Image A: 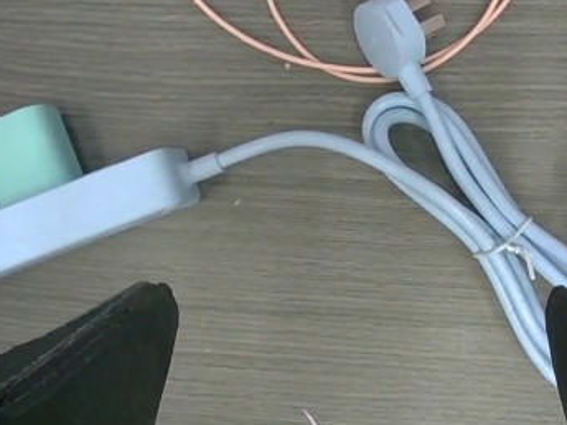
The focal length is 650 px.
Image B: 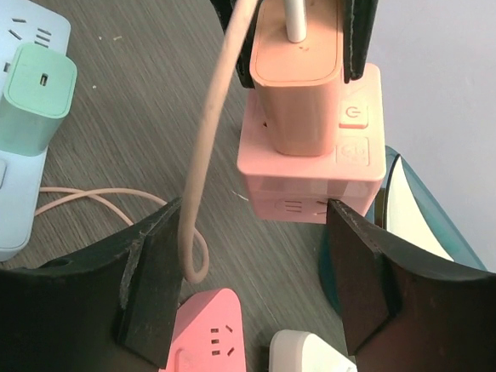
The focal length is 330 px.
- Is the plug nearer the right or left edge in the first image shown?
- Right.
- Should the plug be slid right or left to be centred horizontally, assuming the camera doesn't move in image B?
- Right.
